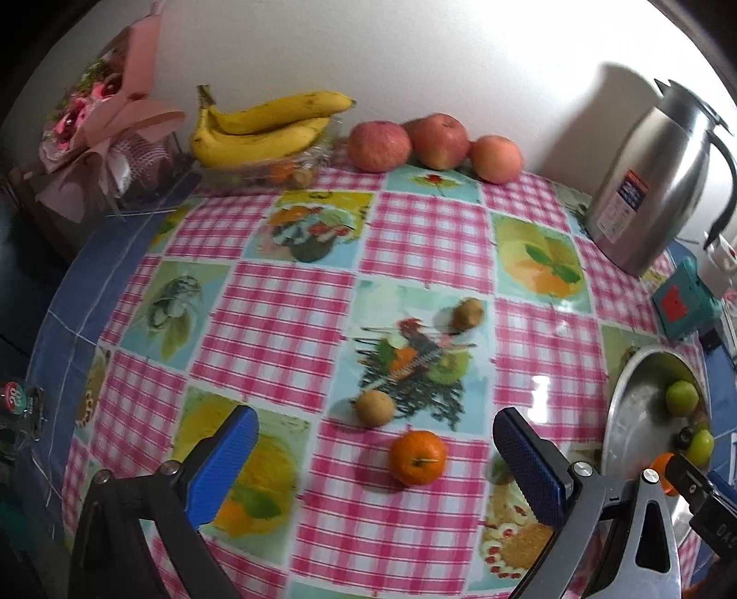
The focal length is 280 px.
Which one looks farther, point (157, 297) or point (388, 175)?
point (388, 175)

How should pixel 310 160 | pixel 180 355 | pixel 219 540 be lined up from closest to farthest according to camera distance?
pixel 219 540, pixel 180 355, pixel 310 160

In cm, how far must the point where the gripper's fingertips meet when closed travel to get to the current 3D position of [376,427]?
7.5

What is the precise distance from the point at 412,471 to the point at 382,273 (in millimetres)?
169

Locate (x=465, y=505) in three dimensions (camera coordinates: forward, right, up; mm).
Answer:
(165, 66, -129)

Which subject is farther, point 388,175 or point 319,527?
point 388,175

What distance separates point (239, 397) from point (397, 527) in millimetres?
155

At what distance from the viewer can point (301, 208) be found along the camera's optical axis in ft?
0.984

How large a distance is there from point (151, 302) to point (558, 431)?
1.393 feet

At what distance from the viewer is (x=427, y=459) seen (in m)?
0.156

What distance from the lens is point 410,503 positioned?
168 mm

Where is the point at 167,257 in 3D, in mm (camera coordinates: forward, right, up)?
(276, -255, 83)

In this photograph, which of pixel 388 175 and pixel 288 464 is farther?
pixel 388 175

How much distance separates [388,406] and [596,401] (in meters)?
0.195

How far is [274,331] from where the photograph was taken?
230 mm

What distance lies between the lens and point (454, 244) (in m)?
0.269

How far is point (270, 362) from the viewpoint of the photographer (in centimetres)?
21.8

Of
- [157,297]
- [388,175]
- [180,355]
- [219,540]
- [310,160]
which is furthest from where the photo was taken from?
[388,175]

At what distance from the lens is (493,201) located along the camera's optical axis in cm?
30.8

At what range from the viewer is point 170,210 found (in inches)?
12.83

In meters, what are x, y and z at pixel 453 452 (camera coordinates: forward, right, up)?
(0.185, 0.058, -0.093)

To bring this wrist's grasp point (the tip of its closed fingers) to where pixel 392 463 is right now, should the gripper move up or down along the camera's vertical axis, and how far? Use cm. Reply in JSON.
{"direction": "down", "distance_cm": 5.3}

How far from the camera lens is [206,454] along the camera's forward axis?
2.91 inches

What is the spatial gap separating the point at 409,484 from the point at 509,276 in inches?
8.20

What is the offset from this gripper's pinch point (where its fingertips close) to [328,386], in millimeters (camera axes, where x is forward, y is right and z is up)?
(79, -34, -12)

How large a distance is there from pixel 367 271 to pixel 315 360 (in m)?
0.094

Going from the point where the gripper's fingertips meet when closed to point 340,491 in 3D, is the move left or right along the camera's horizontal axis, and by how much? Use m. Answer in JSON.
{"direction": "left", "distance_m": 0.023}
